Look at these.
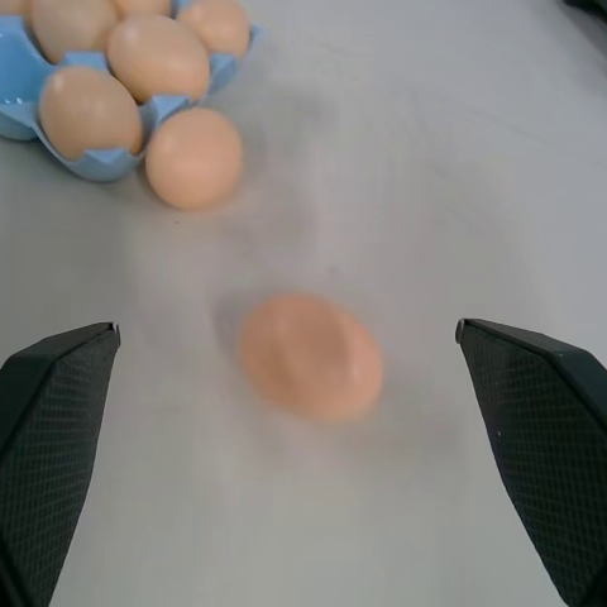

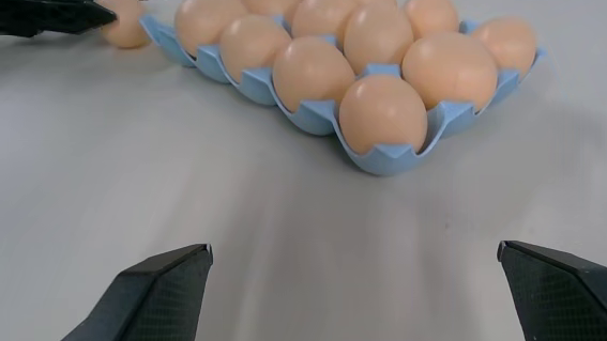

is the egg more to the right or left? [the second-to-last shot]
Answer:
left
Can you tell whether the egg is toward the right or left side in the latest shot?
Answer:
right
